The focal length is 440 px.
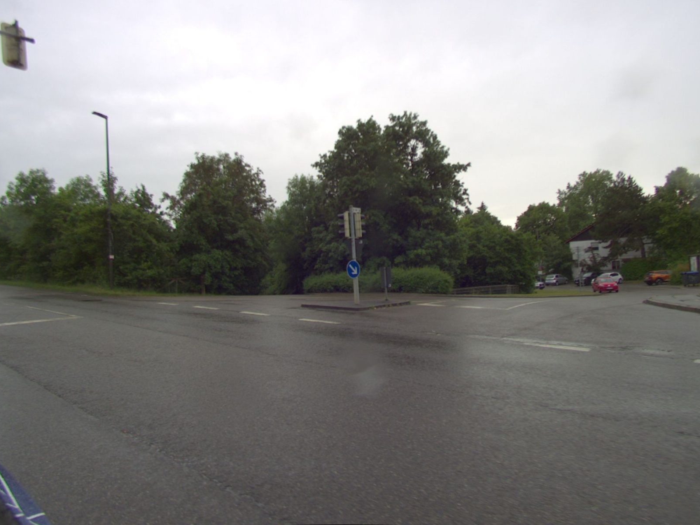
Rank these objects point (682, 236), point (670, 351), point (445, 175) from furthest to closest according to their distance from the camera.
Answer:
point (682, 236)
point (445, 175)
point (670, 351)

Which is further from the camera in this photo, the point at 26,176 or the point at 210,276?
the point at 26,176

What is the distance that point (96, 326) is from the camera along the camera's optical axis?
1129 centimetres

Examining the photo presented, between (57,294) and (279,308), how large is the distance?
18378mm

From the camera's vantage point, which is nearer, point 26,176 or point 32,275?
point 26,176

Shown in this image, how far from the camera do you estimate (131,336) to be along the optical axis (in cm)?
956

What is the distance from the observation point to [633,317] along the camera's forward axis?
1189 cm

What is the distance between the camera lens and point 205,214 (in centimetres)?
2964

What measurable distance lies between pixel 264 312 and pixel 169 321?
3056mm

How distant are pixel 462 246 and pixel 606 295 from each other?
19.7m

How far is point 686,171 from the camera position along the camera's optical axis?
53.8m

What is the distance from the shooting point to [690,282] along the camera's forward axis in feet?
129

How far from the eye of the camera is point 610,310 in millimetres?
13852

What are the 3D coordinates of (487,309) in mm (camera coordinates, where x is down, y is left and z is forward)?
(1524, -4638, 14799)

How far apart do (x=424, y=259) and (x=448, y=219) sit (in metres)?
3.83

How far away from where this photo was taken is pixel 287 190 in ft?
124

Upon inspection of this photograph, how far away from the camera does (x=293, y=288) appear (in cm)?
5059

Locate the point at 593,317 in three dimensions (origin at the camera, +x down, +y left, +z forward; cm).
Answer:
(146, -665, 1198)

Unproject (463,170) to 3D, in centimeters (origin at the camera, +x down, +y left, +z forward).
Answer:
(-704, -890, 3436)

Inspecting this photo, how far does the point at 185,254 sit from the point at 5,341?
831 inches

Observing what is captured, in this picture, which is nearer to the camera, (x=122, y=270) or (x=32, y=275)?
(x=122, y=270)

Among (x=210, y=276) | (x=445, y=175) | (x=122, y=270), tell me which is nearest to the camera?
(x=122, y=270)

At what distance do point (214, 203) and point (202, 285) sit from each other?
18.8ft
